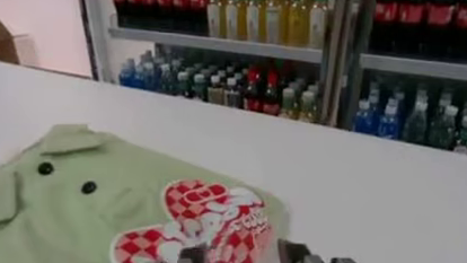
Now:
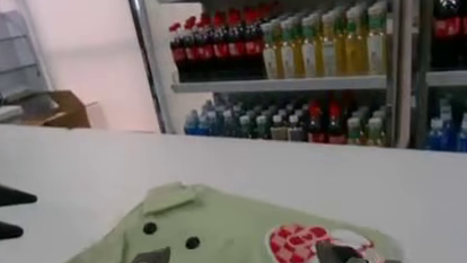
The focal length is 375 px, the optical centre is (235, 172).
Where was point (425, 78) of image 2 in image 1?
[359, 59]
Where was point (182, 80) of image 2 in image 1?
[120, 25]
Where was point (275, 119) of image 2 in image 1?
[214, 79]
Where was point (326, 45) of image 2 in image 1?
[270, 10]
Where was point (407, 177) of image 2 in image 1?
[312, 150]
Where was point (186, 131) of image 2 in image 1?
[121, 80]
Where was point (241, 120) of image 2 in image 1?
[179, 76]
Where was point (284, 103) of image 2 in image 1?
[225, 64]
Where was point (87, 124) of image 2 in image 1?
[14, 58]
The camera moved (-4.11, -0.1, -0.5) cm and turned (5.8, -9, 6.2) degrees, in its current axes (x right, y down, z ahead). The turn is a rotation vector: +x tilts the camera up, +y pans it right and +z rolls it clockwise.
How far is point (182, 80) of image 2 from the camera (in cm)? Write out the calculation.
Match in image 1: (120, 25)
Lens distortion: small
Without the rotation = (120, 25) rotated by (-5.8, 9, -6.2) degrees = (172, 81)
Parallax in x = 172 - 182 = -10 px
Pixels from centre = 172 - 235 = -63 px
Depth = (focal length * move right - pixels from centre * move ahead) / parallax = (375 * (-4.11) - (-63) * (-0.5)) / (-10) = (-1541.25 - 31.5) / (-10) = -1572.75 / (-10) = 157.3 cm
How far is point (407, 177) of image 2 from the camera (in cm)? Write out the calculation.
Match in image 1: (312, 150)
Lens distortion: small
Without the rotation = (312, 150) rotated by (-5.8, 9, -6.2) degrees = (375, 176)
Parallax in x = 375 - 407 = -32 px
Pixels from centre = 375 - 235 = 140 px
Depth = (focal length * move right - pixels from centre * move ahead) / parallax = (375 * (-4.11) - 140 * (-0.5)) / (-32) = (-1541.25 - (-70)) / (-32) = -1471.25 / (-32) = 46.0 cm
